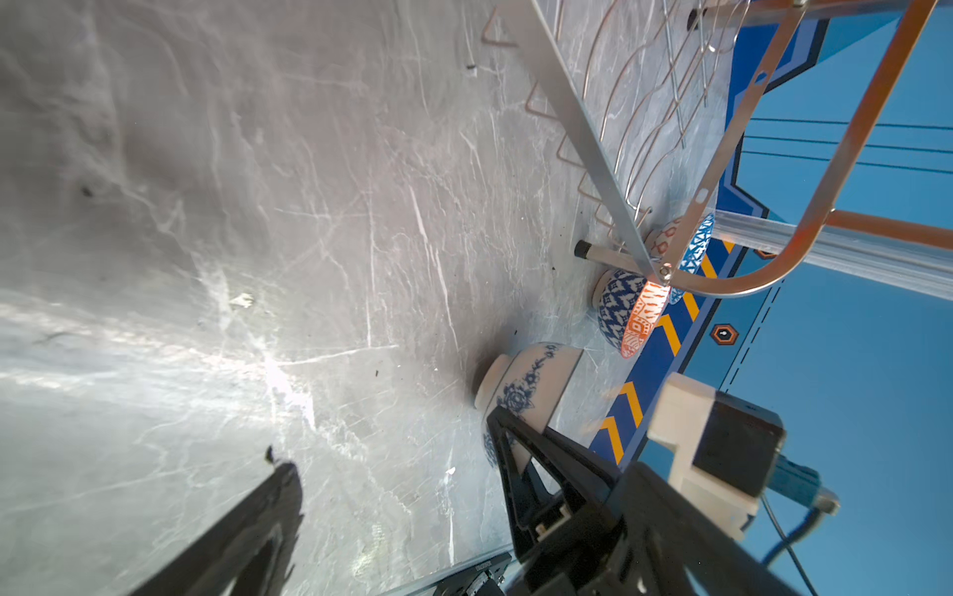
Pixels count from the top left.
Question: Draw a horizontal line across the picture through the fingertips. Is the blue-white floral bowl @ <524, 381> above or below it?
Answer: above

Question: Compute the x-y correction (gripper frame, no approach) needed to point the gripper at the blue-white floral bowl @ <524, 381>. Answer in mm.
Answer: right 45 millimetres; down 73 millimetres

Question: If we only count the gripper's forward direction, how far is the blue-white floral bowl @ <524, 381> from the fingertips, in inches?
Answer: 4.9 inches

